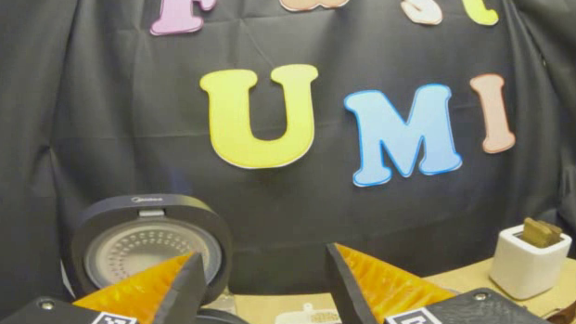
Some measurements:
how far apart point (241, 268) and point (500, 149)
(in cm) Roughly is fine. ~94 centimetres
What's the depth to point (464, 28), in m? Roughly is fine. ~0.88 metres
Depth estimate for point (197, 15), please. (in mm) ~848 millimetres
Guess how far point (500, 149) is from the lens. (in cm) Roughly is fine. ~85 centimetres
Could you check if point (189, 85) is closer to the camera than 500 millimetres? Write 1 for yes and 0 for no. 0
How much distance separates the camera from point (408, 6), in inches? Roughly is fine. ~34 inches
